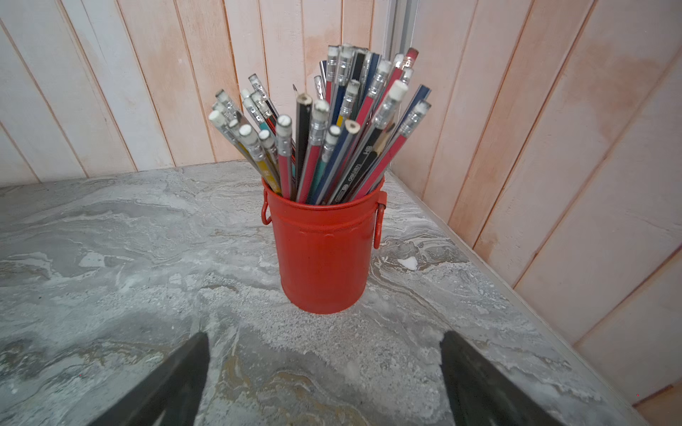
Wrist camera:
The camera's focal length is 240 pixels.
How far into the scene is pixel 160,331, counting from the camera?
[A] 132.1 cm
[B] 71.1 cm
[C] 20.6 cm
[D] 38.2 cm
C
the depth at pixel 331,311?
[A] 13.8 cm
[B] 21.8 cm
B
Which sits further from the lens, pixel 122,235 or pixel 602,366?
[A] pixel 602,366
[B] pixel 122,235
B
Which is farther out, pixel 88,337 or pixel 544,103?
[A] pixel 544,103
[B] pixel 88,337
A
